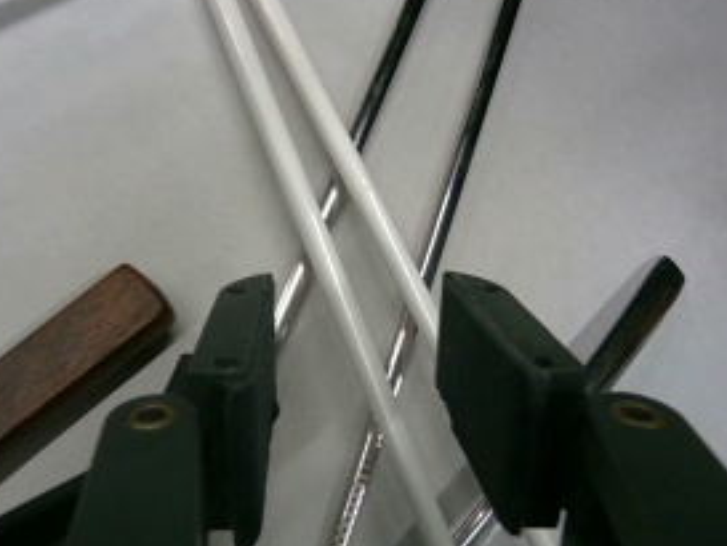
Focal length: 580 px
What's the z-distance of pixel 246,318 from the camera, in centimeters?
8.4 centimeters
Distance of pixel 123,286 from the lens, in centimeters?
11.3 centimeters
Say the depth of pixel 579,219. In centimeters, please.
16.8 centimeters
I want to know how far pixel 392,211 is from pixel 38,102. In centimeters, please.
9.2 centimeters
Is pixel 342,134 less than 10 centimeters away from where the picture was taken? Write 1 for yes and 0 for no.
0
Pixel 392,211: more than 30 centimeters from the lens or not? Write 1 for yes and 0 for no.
0
